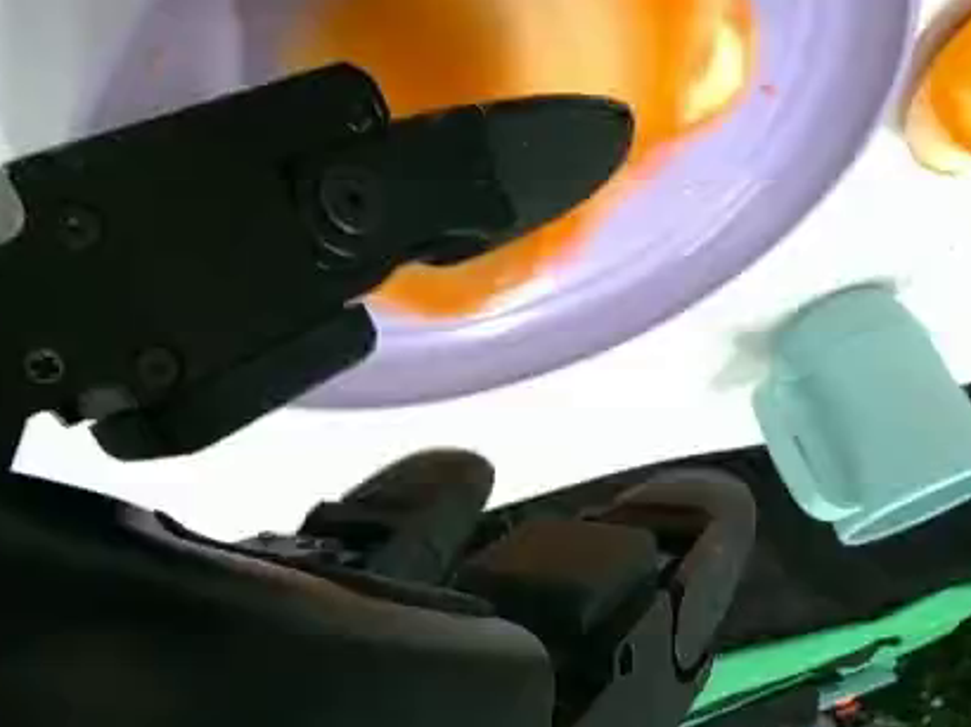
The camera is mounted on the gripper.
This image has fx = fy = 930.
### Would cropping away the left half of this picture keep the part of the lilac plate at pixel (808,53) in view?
yes

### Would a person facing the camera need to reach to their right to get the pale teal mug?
no

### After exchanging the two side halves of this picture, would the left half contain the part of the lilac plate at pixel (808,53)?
yes

